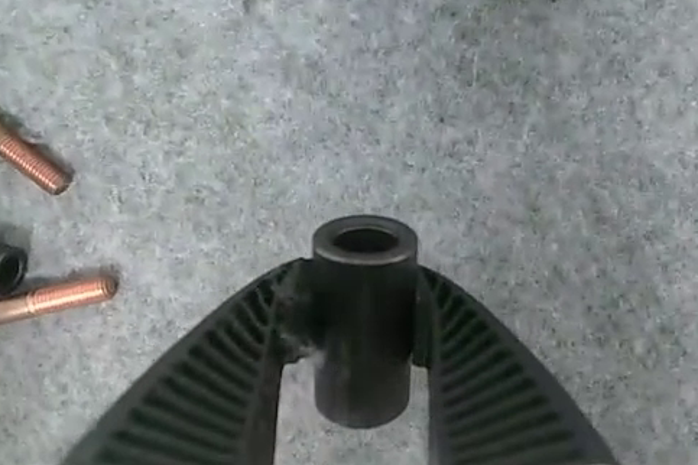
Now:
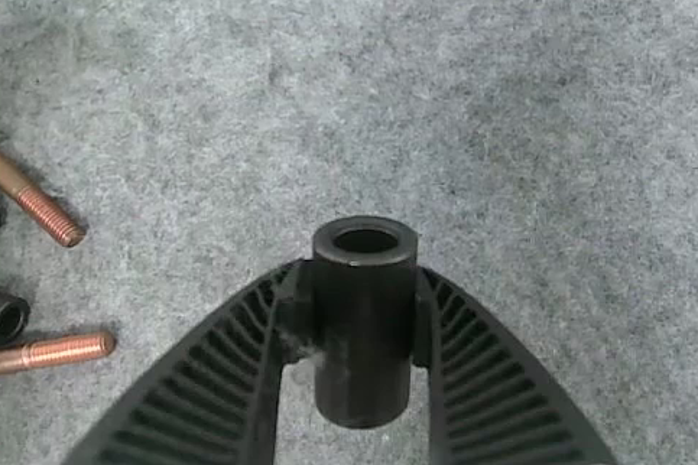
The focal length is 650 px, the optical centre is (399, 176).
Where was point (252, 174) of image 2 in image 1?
[235, 110]
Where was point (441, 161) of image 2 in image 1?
[429, 88]
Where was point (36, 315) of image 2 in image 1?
[35, 262]
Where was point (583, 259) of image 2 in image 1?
[574, 182]
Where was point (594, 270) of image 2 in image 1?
[585, 193]
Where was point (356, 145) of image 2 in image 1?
[340, 75]
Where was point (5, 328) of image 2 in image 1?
[5, 278]
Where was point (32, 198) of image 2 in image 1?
[12, 147]
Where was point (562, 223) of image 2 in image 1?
[553, 147]
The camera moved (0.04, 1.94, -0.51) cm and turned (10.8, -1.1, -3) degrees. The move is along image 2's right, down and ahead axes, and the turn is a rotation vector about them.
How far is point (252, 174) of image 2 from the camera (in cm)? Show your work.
In image 1: (235, 110)
Lens distortion: small
With the camera's turn undone = (235, 110) rotated by (-10.8, 1.1, 3) degrees = (249, 225)
Shift in y = 225 − 174 = 51 px
Pixels from centre = 225 − 176 = 49 px
Depth = (focal length × move down − pixels from centre × move ahead) / shift = (650 × 1.94 − 49 × (-0.51)) / 51 = (1261 − (-24.99)) / 51 = 1285.99 / 51 = 25.2 cm
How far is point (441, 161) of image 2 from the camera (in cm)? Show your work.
In image 1: (429, 88)
Lens distortion: small
With the camera's turn undone = (429, 88) rotated by (-10.8, 1.1, 3) degrees = (443, 213)
Shift in y = 213 − 161 = 52 px
Pixels from centre = 213 − 176 = 37 px
Depth = (focal length × move down − pixels from centre × move ahead) / shift = (650 × 1.94 − 37 × (-0.51)) / 52 = (1261 − (-18.87)) / 52 = 1279.87 / 52 = 24.6 cm
